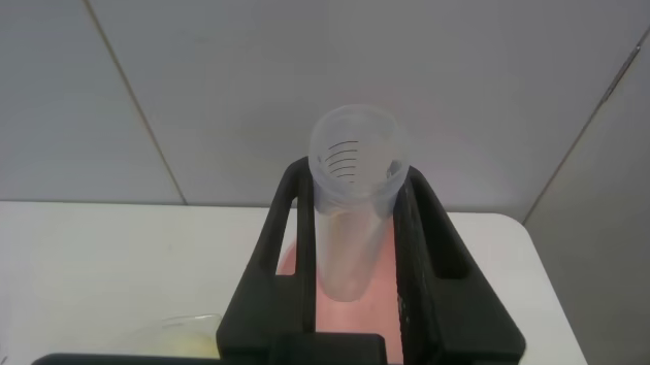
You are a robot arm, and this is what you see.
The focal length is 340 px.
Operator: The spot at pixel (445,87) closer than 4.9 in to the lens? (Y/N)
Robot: N
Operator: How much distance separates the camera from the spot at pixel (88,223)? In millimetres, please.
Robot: 381
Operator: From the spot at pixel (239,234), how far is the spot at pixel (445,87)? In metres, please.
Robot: 0.251
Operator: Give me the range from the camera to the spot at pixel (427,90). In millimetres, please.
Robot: 278
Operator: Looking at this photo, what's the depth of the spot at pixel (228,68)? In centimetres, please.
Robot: 27.2
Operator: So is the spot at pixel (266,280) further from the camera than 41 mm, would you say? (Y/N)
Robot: Y
